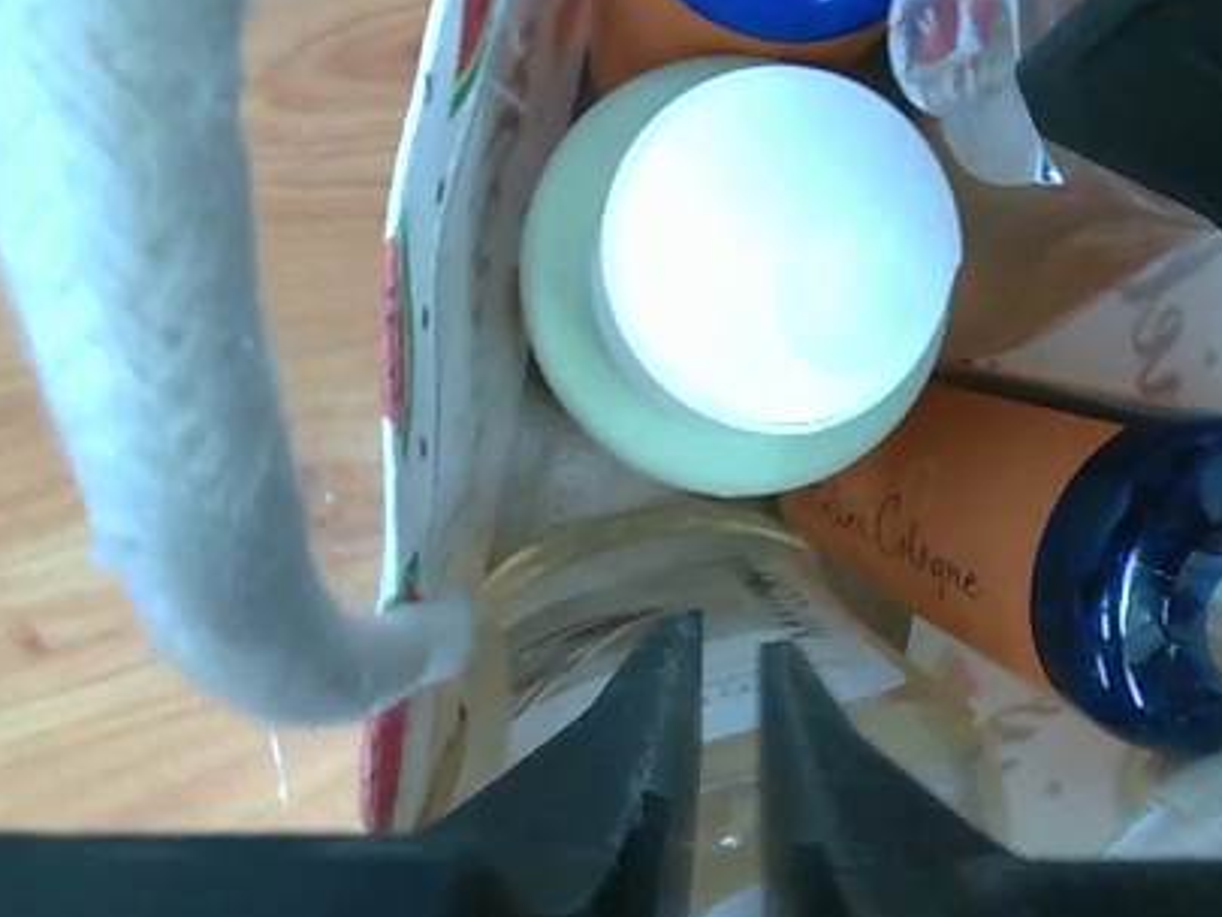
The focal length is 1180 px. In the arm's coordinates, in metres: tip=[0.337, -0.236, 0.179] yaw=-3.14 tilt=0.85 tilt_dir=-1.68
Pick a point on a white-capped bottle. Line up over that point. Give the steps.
White-capped bottle: at (773, 245)
Where the gripper would land: (652, 562)
Error right in the image: about 0.005 m
Error up in the image: about 0.053 m
Image right, in the arm's axes = (cos(yaw), sin(yaw)) = (cos(-3.14), sin(-3.14)) = (-1.000, -0.002)
Image up, in the arm's axes = (-sin(yaw), cos(yaw)) = (0.002, -1.000)
Move = error right * image right + error up * image up = 0.005 * (-1.000, -0.002) + 0.053 * (0.002, -1.000) = (-0.005, -0.053) m
New position = tip + move = (0.337, -0.236) + (-0.005, -0.053) = (0.332, -0.289) m
Distance to move = sqrt((-0.005)^2 + (-0.053)^2) = 0.053 m
Lined up already (within 0.02 m)? 0.053 >= 0.02, so no
